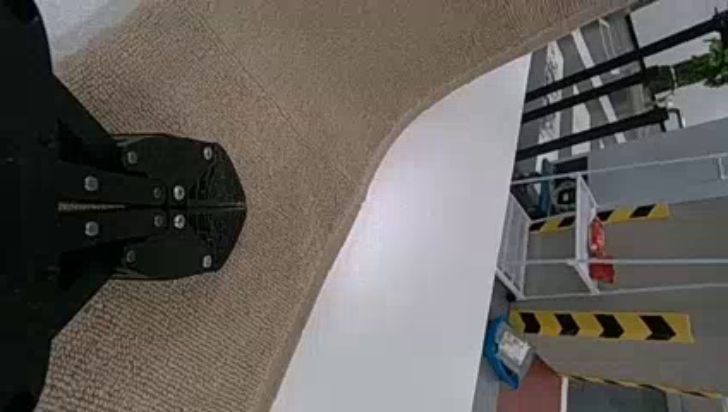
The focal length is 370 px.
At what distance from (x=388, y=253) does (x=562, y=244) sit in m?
2.21

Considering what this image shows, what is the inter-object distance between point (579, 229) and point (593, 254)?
0.490 feet

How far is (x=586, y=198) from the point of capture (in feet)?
6.39

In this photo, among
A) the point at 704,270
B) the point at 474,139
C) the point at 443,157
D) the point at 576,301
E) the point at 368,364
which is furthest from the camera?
the point at 576,301

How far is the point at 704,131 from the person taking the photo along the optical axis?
6.710 ft

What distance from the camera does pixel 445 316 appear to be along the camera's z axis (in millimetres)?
328

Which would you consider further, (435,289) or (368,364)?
(435,289)

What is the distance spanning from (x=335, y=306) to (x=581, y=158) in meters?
2.75

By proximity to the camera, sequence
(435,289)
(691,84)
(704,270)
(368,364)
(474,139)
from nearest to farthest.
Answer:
(368,364)
(435,289)
(474,139)
(704,270)
(691,84)

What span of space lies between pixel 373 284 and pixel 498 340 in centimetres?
182.8

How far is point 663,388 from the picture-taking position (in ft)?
6.82

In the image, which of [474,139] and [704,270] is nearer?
[474,139]

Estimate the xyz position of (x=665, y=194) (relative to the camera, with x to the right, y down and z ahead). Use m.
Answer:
(1.576, -0.051, 1.968)

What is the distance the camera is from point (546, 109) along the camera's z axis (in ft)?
7.18

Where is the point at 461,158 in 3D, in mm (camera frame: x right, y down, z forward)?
(98, -49, 400)

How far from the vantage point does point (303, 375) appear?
21.7 centimetres

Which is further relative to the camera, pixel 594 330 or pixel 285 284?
pixel 594 330

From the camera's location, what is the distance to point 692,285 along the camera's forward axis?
156.2 cm

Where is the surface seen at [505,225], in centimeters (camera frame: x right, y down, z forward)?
(78.1, 12.3, 213.7)

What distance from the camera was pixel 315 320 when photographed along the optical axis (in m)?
0.23

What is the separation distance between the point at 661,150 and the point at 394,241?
2.52 meters

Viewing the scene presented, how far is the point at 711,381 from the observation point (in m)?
1.83

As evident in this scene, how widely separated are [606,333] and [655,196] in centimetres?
80.3
